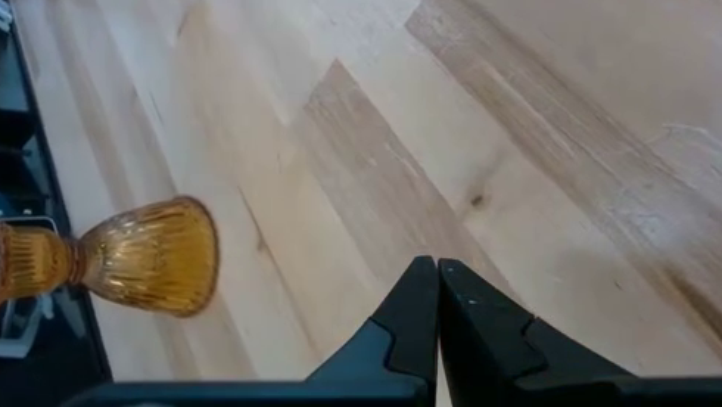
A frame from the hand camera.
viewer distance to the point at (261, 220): 24.3 cm.
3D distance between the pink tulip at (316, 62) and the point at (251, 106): Not in view.
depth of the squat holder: 25.2 cm.
